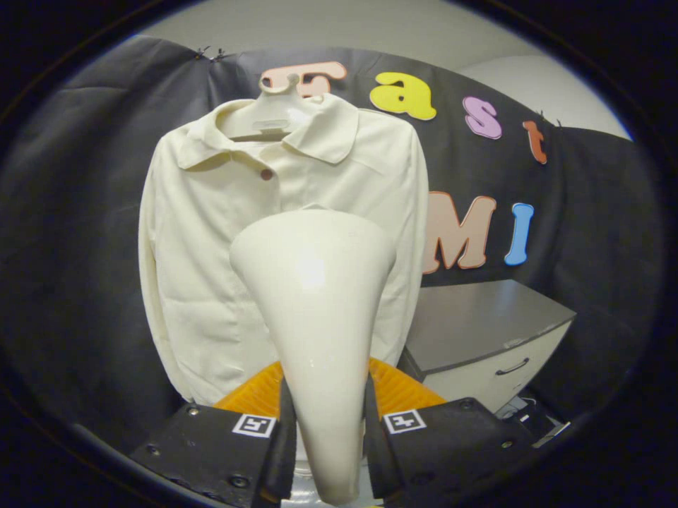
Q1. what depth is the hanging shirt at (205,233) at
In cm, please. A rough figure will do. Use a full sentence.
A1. The hanging shirt at (205,233) is at a depth of 25 centimeters.

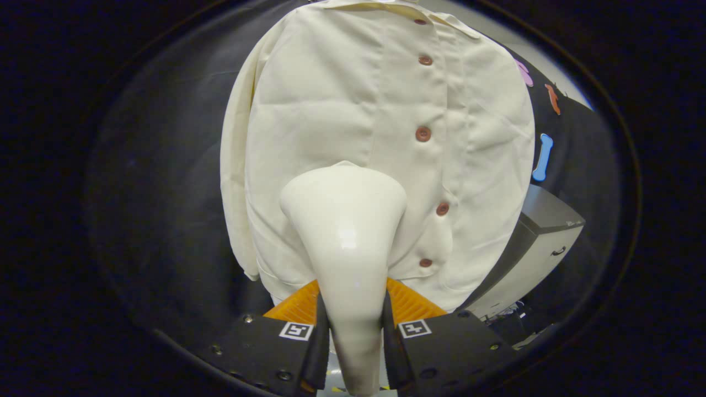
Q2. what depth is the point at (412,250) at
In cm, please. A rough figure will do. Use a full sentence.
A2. The point at (412,250) is at a depth of 19 centimeters.

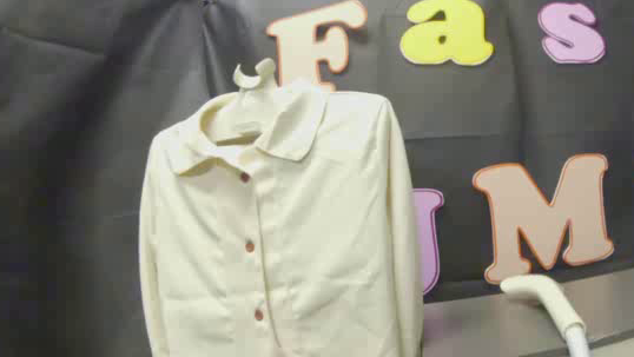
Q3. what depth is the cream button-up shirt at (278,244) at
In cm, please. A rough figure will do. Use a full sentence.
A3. The cream button-up shirt at (278,244) is at a depth of 49 centimeters.

